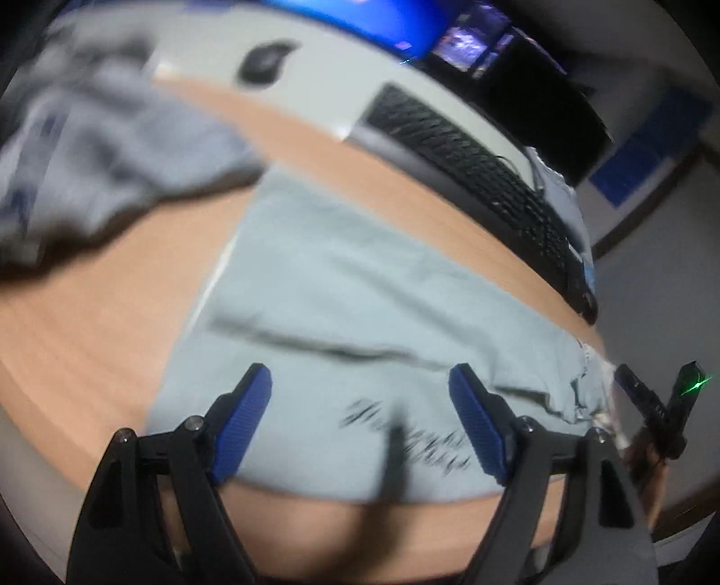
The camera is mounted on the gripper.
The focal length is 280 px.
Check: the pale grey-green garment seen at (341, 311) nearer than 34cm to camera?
yes

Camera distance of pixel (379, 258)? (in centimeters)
roughly 20.9cm

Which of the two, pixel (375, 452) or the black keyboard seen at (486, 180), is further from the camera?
the black keyboard seen at (486, 180)

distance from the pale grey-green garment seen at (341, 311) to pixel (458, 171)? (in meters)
roughly 0.302m

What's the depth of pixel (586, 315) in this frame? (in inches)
roughly 18.0in

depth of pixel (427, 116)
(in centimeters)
roughly 35.7cm

